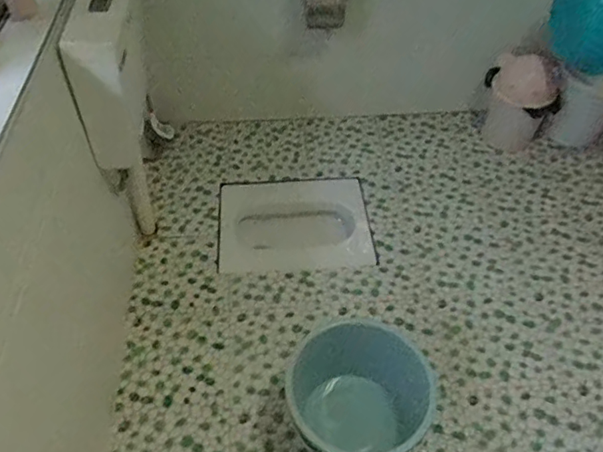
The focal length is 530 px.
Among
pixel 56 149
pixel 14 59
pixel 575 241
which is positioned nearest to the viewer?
pixel 14 59

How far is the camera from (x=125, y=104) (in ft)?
4.147

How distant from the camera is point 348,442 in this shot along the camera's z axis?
1.391 metres

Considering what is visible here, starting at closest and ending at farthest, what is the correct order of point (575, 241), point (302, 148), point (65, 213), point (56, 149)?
point (56, 149) < point (65, 213) < point (575, 241) < point (302, 148)

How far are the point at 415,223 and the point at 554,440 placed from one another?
2.548ft

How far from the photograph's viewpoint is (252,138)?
6.915 feet

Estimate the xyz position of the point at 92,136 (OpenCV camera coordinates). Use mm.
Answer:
(-523, -224, 1315)

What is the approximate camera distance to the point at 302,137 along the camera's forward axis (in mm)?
2079

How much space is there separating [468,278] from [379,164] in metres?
0.579

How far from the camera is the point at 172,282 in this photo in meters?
1.637

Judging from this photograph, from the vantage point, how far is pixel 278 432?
1.336 metres

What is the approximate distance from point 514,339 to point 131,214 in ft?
3.972

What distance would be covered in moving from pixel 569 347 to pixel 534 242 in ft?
1.298

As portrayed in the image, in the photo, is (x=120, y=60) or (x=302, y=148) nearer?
(x=120, y=60)

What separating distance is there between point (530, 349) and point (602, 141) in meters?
1.045

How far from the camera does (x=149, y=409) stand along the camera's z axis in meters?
1.368

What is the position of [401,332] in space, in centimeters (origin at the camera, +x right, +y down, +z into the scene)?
(29.2, 31.1, 155.0)

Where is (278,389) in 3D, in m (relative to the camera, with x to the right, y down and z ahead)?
(-0.061, 0.436, 1.407)

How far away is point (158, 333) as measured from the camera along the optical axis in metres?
1.498

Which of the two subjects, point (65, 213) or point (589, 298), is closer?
point (65, 213)

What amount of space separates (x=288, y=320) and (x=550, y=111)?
1.248 m

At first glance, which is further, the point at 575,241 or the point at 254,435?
the point at 575,241

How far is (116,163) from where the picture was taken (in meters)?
1.429
